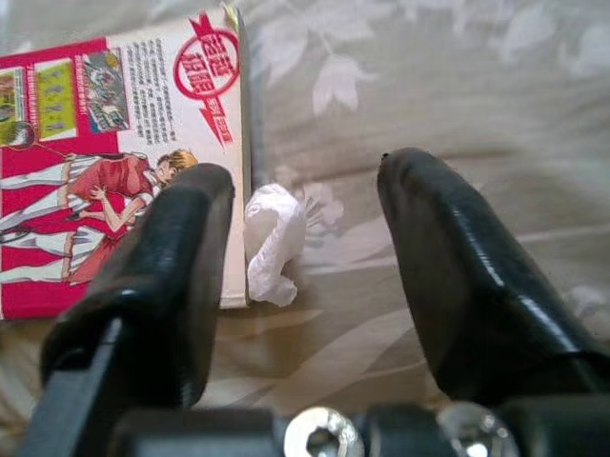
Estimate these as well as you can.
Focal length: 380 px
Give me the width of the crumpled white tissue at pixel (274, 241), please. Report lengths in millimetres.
approximately 26mm
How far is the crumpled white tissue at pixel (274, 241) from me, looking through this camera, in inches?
approximately 5.9in
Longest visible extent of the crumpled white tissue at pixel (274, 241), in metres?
approximately 0.050m
